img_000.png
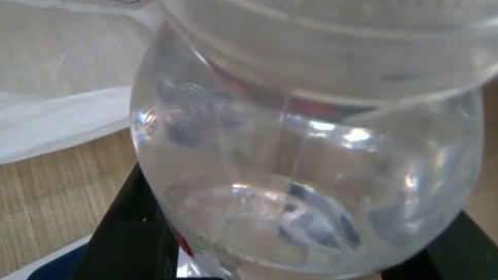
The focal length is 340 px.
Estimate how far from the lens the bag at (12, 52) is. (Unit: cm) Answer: Maybe 23.4 centimetres.
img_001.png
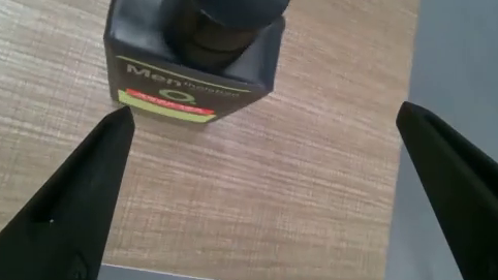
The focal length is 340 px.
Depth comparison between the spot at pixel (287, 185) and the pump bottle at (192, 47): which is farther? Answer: The spot at pixel (287, 185) is more distant.
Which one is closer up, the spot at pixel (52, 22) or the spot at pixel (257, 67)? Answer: Should be the spot at pixel (257, 67).
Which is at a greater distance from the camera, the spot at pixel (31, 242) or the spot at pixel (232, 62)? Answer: The spot at pixel (232, 62) is farther.
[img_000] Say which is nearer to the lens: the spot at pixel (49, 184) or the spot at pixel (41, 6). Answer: The closer one is the spot at pixel (49, 184).
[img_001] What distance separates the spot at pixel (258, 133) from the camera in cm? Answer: 22.2 centimetres or so.
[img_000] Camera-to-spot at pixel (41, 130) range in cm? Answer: Maybe 17.1 centimetres.
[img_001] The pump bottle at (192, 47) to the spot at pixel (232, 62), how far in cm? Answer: It comes to 1.6 centimetres.
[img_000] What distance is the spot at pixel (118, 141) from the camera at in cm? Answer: I'd estimate 25.9 centimetres.
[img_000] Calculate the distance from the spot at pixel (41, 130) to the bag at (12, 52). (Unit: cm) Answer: Roughly 10.7 centimetres.
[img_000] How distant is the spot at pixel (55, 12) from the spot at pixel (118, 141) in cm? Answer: Roughly 12.7 centimetres in a straight line.
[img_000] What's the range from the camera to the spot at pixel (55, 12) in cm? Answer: 27.5 centimetres from the camera.
